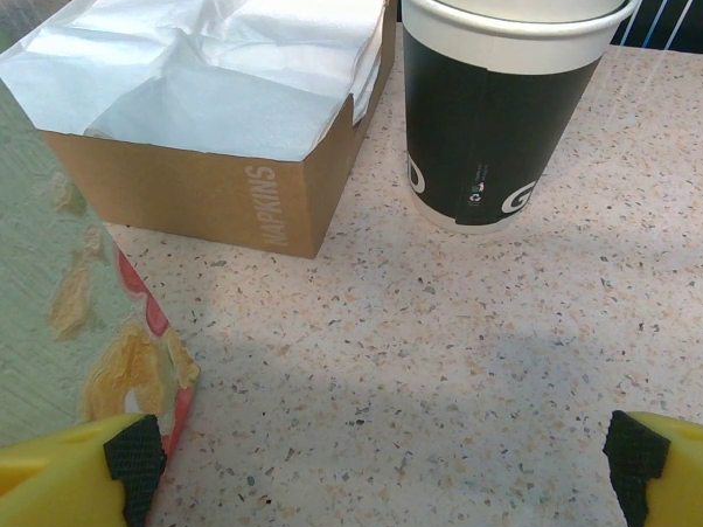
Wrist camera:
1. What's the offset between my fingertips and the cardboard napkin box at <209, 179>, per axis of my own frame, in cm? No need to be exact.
7 to the left, 2 up, 12 forward
